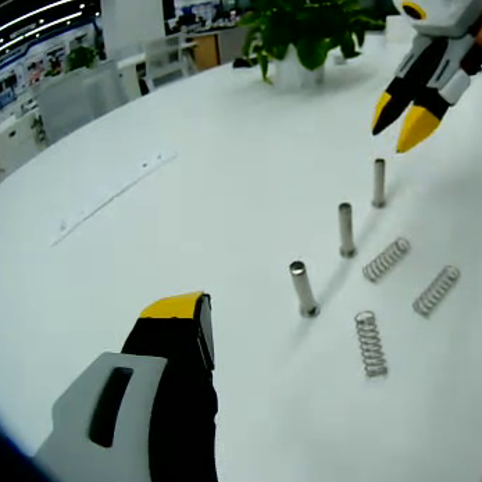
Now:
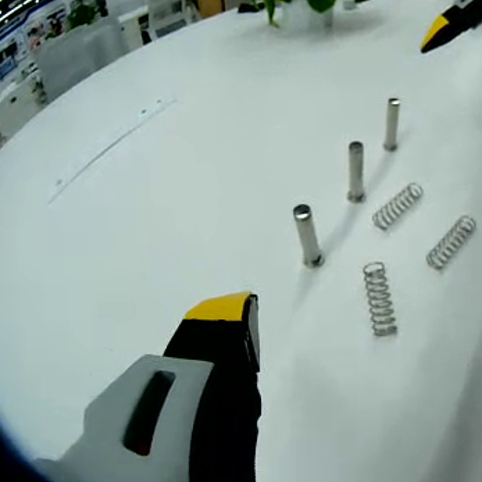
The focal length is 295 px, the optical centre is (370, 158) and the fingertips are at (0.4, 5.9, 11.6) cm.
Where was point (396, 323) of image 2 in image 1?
[386, 364]
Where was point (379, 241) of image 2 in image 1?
[370, 291]
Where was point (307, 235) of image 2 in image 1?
[303, 288]
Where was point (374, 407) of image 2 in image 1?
[367, 440]
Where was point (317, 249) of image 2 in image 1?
[312, 301]
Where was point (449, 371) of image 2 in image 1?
[436, 406]
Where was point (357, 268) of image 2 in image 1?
[349, 317]
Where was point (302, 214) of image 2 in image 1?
[297, 270]
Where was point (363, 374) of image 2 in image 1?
[356, 411]
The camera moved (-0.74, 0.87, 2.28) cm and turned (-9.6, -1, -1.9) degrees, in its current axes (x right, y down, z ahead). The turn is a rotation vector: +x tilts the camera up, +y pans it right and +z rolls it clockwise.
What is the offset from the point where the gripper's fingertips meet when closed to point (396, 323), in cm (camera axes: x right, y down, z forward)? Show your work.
Match in image 1: (386, 364)
Lens distortion: too large to triangulate
Depth by eye ≈ 17.6 cm
Right of the camera ≈ 1.8 cm
Down from the camera ≈ 11.1 cm
From the fingertips = (right, down, depth) - fingertips = (1.8, 11.1, 17.6) - (0.4, 5.9, 11.6) = (1.4, 5.2, 6.0) cm
If I closed now, would that point be between the fingertips? no
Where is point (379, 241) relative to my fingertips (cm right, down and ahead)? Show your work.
Match in image 1: (370, 291)
Lens distortion: too large to triangulate
Depth by eye ≈ 23.0 cm
Right of the camera ≈ 0.8 cm
Down from the camera ≈ 6.6 cm
From the fingertips = (right, down, depth) - fingertips = (0.8, 6.6, 23.0) - (0.4, 5.9, 11.6) = (0.4, 0.7, 11.4) cm
If I closed now, would that point be between the fingertips? no
